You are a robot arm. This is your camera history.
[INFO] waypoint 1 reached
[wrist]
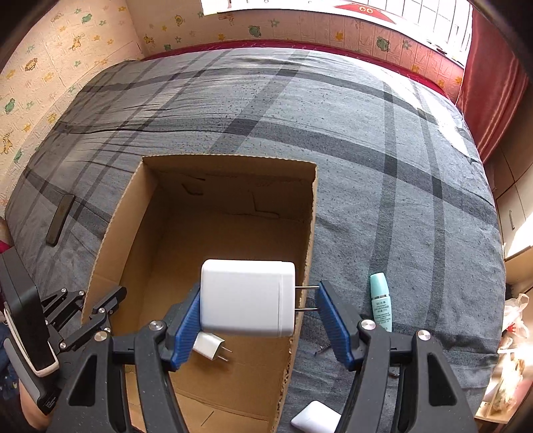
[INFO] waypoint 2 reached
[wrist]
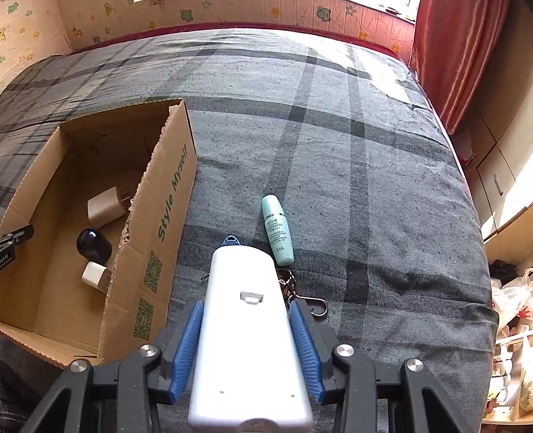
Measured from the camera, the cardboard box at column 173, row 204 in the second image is 245 millimeters away.
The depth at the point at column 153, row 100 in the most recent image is 451 millimeters.
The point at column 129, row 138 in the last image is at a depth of 292 millimeters.
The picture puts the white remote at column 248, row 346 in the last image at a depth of 88 millimeters.
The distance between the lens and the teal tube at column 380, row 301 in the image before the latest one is 212 millimeters.
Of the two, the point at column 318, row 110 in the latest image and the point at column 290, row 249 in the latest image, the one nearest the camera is the point at column 290, row 249 in the latest image.
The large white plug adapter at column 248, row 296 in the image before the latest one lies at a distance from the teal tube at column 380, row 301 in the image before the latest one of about 198 millimeters.
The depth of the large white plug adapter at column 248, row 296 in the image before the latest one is 99 millimeters.
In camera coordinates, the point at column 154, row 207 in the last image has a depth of 195 millimeters.
